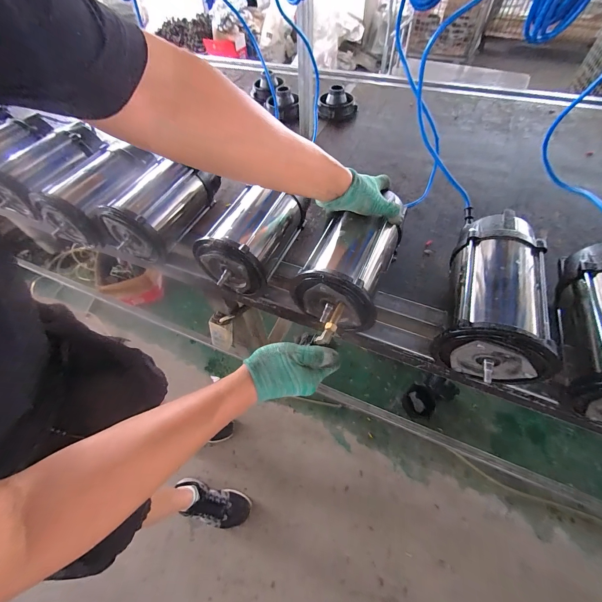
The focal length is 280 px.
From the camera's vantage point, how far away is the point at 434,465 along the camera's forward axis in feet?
3.512

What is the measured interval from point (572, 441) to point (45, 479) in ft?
5.365

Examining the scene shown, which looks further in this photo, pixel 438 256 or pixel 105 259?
pixel 105 259

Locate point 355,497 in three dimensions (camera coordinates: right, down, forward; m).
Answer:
(0.204, 0.742, 1.043)

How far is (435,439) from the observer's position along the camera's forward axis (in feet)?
3.060

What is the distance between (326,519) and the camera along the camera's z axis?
1.008m

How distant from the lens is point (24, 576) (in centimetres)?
21.6

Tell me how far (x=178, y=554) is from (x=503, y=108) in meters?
1.855

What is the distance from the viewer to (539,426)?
1.134 m

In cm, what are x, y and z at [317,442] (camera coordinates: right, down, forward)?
(6.8, 58.0, 113.0)

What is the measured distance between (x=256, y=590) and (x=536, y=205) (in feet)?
4.597

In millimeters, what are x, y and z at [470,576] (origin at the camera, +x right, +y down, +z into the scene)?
(558, 905, 909)

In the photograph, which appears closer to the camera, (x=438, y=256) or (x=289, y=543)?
(x=438, y=256)

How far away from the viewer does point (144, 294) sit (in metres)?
1.470

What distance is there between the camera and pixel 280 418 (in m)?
1.189

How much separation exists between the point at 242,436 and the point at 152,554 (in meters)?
0.458

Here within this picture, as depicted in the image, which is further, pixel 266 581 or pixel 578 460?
pixel 578 460

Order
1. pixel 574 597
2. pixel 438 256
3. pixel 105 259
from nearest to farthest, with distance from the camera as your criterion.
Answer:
pixel 438 256, pixel 574 597, pixel 105 259

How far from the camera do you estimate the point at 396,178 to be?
2.423 ft

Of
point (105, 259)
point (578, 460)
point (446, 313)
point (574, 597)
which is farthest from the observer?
point (105, 259)

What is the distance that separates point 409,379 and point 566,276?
0.880 meters

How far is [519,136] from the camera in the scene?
811 mm

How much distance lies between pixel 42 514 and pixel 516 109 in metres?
1.369
